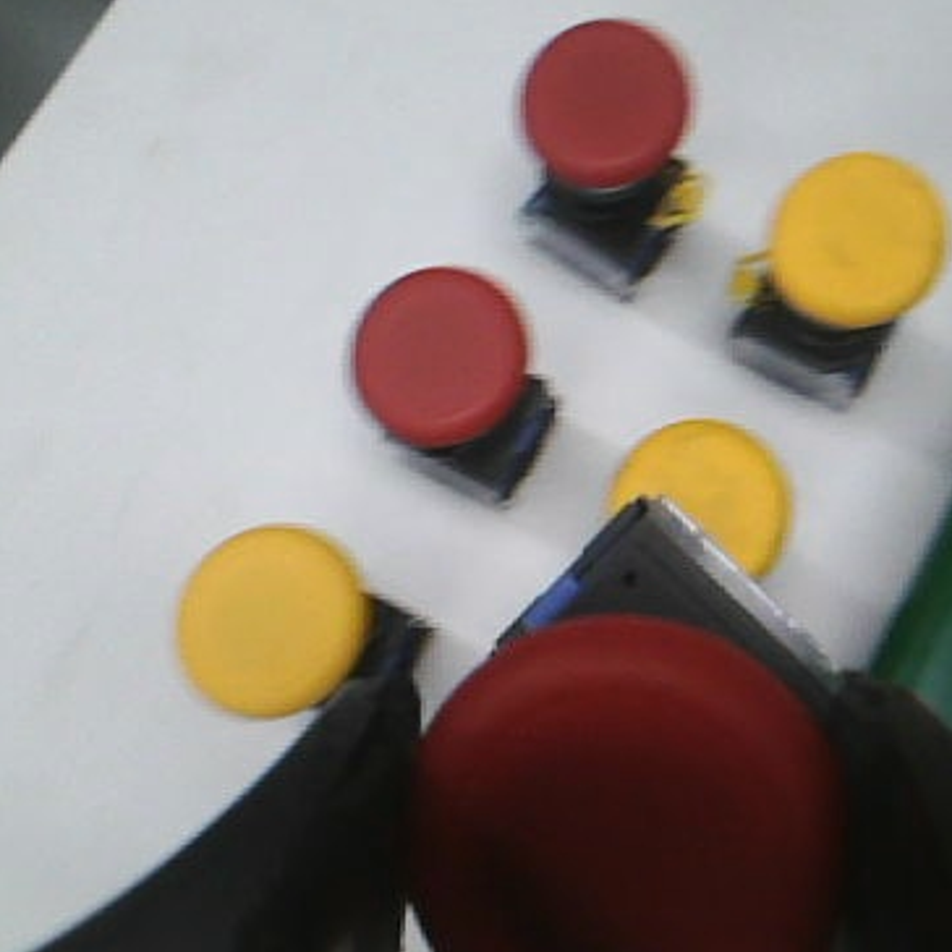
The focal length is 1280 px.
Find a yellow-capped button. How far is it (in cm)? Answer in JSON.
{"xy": [273, 613], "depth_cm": 25.6}
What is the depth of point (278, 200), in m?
0.357
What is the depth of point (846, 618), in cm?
32.8
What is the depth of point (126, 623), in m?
0.333
